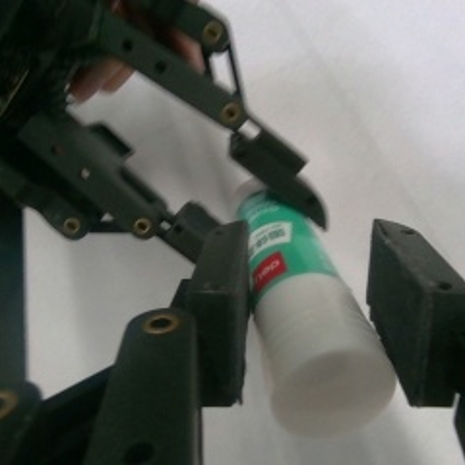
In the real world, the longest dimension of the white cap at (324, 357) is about 0.031 m.
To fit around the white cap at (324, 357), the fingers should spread 0.021 m.
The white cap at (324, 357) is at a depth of 0.074 m.
